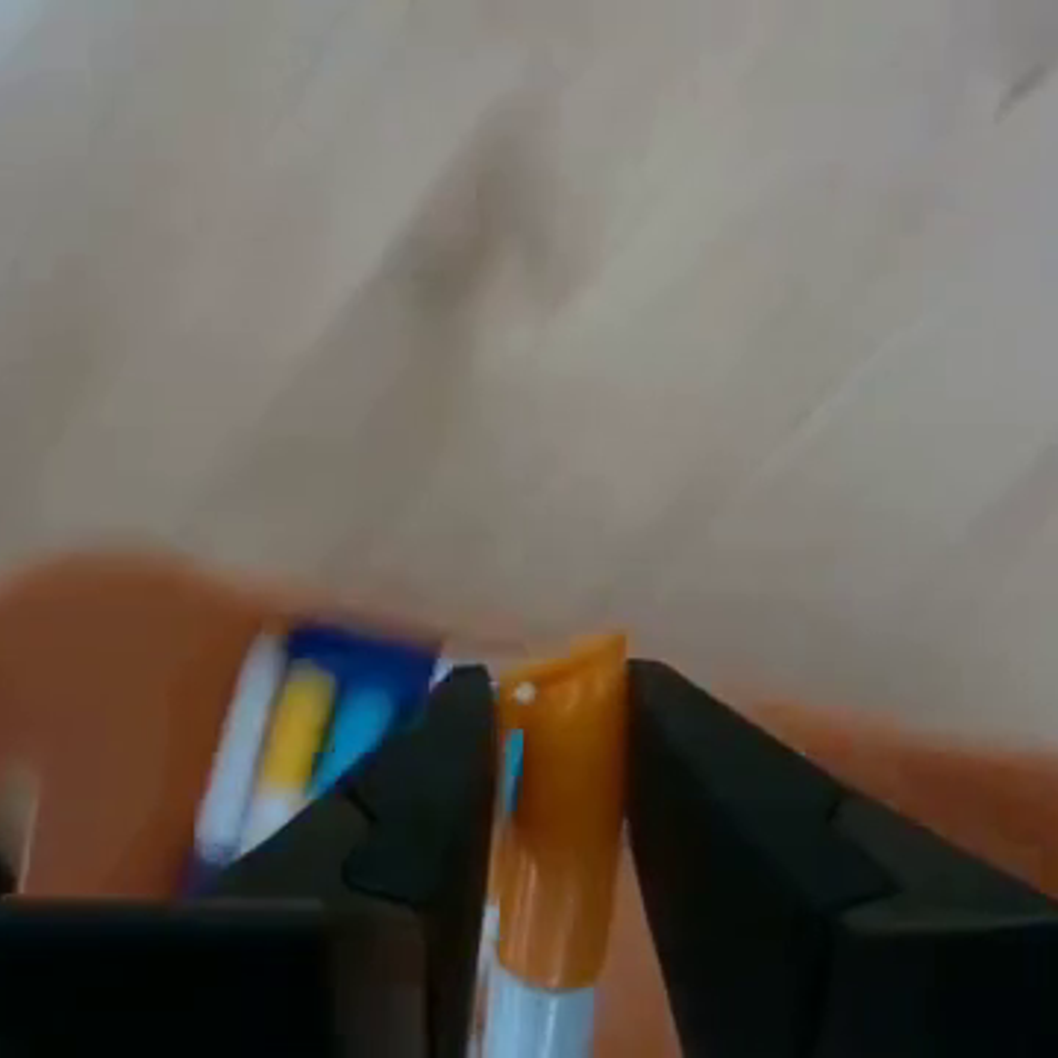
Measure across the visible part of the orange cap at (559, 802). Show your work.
Actual size ≈ 3.4 cm
Edge pixels: (557, 989), (562, 659)
Size in pixels = sqrt((562 - 557)^2 + (989 - 659)^2) = 330 px
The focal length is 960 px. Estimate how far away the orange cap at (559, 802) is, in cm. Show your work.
Depth = focal length * actual size / size in pixels = 960 * 3.4 / 330 = 9.9 cm
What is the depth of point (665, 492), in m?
0.218
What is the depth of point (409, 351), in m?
0.245
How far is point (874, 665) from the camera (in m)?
0.200
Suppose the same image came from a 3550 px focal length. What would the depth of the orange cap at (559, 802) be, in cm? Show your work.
Depth = focal length * actual size / size in pixels = 3550 * 3.4 / 330 = 36.6 cm
